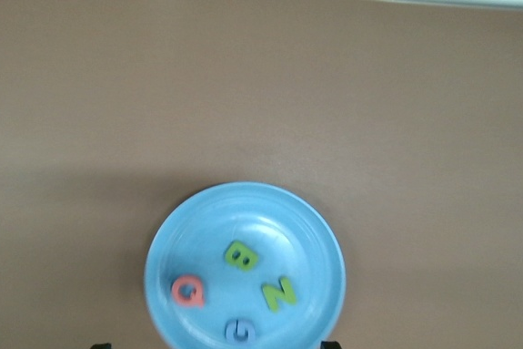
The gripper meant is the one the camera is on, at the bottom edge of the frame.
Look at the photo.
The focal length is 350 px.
Prompt: What's the depth of the blue plate seen at (244, 271) in this frame?
Response: I'd say 14.5 inches.

Prompt: What's the lateral misalignment of the blue plate seen at (244, 271) relative to the jaws?
Response: I'd say 0.7 inches right.

